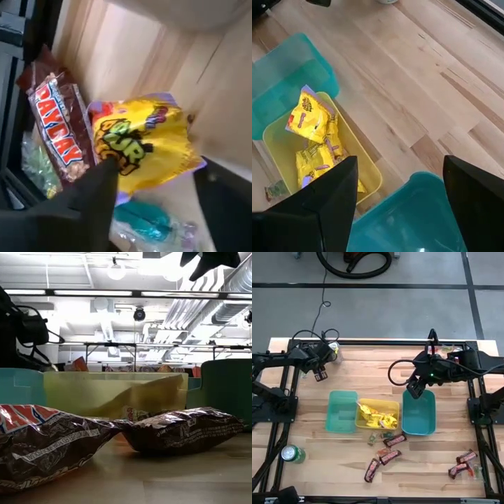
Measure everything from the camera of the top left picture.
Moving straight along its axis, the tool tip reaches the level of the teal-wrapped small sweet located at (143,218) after 2.2 centimeters.
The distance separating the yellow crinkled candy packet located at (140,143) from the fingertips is 1.7 centimeters.
